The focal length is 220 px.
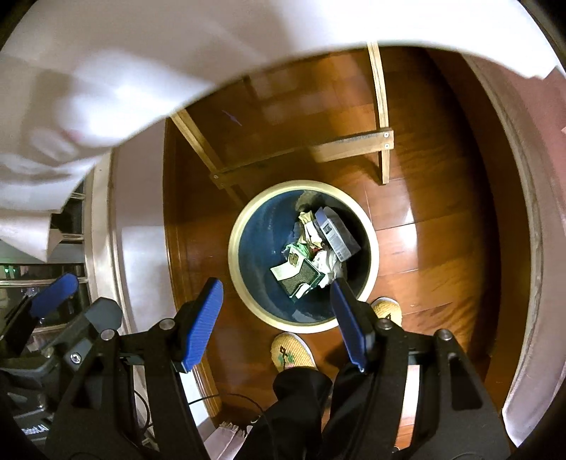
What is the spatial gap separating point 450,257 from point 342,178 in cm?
38.5

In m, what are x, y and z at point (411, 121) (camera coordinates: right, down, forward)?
(0.388, -0.294, 0.503)

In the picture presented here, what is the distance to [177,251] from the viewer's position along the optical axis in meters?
0.68

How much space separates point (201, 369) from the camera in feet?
2.15

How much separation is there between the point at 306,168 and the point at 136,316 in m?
0.63

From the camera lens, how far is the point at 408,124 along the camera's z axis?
506 millimetres

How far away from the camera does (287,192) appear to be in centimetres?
35.4

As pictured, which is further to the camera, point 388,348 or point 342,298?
point 342,298

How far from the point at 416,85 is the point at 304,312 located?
0.74 m

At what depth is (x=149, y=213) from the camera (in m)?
0.59

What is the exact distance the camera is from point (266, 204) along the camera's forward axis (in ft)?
1.19

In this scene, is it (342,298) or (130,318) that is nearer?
(342,298)

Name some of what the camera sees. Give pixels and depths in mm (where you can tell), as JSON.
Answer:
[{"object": "white cloth", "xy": [105, 71]}, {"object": "round dark bin", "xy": [255, 233], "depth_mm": 403}]

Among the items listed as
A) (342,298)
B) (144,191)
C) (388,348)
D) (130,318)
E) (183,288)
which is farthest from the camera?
(183,288)

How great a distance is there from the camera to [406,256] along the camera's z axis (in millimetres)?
497

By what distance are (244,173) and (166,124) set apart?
1.656 ft

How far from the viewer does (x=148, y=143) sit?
0.61m

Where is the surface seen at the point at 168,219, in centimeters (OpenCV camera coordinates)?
(-37.3, -0.7, 66.7)
